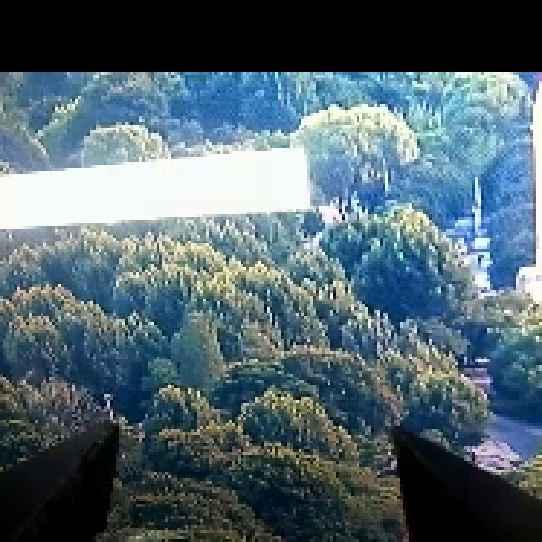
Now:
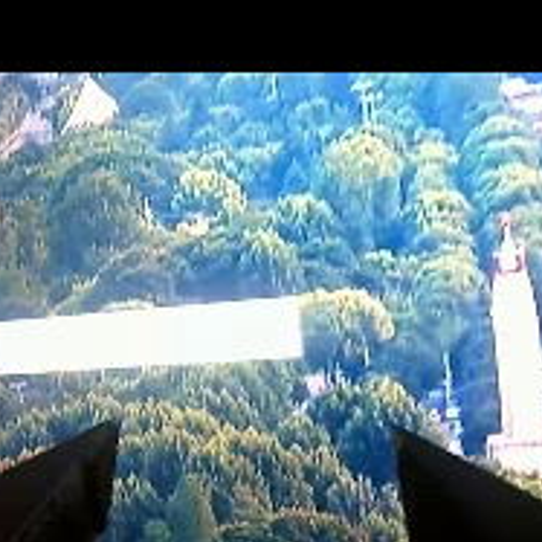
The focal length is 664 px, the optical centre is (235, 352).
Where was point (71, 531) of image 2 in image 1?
on the gripper
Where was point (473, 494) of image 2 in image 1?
on the gripper
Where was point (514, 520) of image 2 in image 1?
on the gripper
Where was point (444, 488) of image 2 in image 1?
on the gripper
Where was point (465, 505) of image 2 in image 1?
on the gripper
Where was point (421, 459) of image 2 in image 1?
on the gripper
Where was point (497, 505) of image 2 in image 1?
on the gripper
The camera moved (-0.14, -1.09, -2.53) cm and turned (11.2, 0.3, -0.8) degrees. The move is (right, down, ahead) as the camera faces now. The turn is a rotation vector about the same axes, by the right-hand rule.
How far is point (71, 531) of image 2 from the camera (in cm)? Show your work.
Same point in image 1: it moves with the camera, so can't triangulate
Depth by eye ≈ 13.9 cm
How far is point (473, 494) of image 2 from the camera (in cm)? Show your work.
Same point in image 1: it moves with the camera, so can't triangulate
Depth by eye ≈ 11.6 cm
